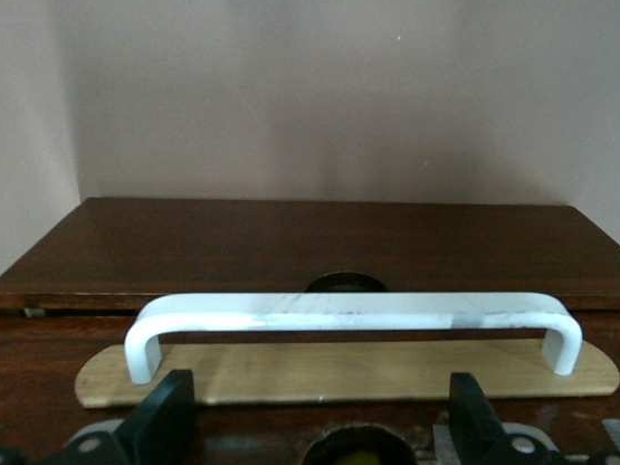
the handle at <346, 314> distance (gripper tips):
37mm
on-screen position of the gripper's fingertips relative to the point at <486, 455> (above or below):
above
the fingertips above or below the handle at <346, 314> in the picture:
below
